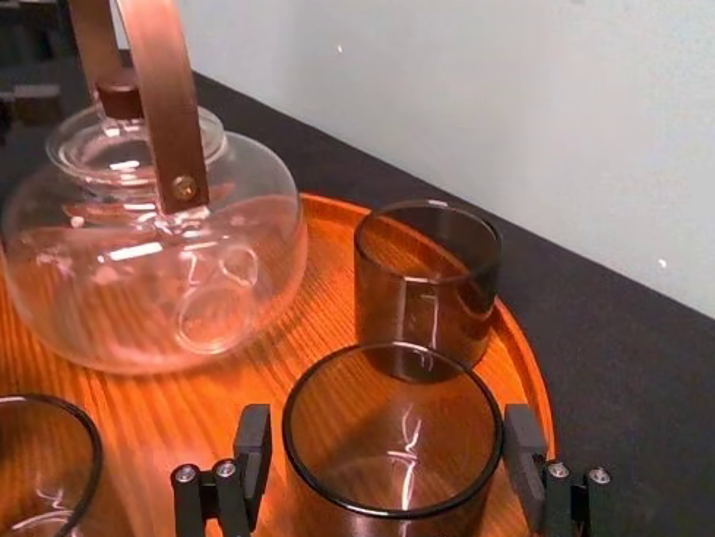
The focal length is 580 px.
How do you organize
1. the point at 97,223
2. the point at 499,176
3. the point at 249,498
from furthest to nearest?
the point at 499,176 → the point at 97,223 → the point at 249,498

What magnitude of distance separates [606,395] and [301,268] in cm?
15.7

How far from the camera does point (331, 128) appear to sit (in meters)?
0.534

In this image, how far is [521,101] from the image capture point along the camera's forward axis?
364mm

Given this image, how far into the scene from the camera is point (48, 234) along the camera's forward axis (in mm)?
242

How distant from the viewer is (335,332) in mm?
294

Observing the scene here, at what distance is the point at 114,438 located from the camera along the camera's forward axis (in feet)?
0.792

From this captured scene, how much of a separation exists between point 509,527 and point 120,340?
0.170m

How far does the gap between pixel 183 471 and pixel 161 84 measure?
5.03 inches

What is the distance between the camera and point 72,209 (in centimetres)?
24.1

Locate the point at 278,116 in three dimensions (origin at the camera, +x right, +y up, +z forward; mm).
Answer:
(-78, 152, 569)

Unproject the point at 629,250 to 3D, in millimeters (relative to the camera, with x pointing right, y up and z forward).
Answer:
(165, 11, 345)

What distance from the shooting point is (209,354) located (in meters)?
0.252

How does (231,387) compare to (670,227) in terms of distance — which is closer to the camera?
(231,387)

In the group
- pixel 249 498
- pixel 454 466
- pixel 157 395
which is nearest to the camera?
pixel 249 498

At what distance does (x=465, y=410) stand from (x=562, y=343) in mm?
127

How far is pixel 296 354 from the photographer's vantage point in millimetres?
283

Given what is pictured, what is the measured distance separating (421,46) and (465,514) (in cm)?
34.0

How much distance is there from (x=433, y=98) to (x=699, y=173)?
0.192m

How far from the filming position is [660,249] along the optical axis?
0.330 m

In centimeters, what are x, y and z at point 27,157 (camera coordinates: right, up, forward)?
(-27.8, 9.4, 48.4)

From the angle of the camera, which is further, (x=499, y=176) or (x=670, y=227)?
(x=499, y=176)

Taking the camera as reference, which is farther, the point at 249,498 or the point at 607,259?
the point at 607,259
